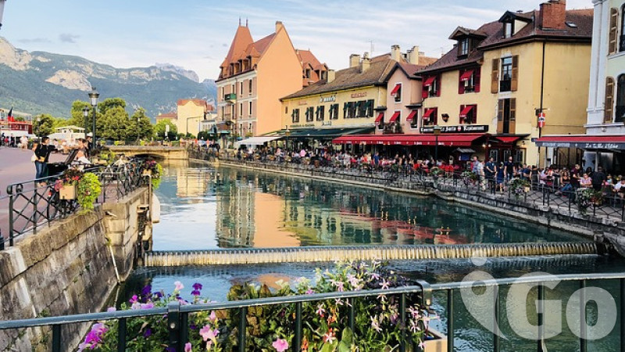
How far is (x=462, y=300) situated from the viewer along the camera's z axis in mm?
13727

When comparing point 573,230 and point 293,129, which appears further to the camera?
point 293,129

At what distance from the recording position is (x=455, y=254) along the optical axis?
17.8m

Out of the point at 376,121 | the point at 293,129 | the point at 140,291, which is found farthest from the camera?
the point at 293,129

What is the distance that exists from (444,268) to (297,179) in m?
31.5

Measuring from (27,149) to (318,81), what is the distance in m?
34.1

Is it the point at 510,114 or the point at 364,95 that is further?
the point at 364,95

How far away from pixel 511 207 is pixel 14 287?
23.2 meters

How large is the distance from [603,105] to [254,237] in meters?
18.7

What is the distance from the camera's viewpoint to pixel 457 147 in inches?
1596

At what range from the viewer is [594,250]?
19219 millimetres

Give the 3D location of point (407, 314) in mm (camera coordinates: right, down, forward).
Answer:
(711, 1033, 4129)

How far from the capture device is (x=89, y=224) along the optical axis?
11930 mm

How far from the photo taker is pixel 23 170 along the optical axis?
79.2 feet

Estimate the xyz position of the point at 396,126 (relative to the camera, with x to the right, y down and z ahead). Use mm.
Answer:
(7518, -4441, 49344)

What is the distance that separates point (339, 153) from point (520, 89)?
19957 mm

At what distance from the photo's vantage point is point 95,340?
380 centimetres

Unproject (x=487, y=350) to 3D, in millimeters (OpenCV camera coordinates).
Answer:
(3348, 3348, 10570)

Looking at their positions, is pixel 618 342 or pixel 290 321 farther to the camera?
pixel 618 342

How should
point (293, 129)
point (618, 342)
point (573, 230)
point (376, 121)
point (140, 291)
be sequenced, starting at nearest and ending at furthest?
point (618, 342) → point (140, 291) → point (573, 230) → point (376, 121) → point (293, 129)

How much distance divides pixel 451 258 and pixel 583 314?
13885 millimetres

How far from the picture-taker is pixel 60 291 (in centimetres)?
916

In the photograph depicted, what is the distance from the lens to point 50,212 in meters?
11.9
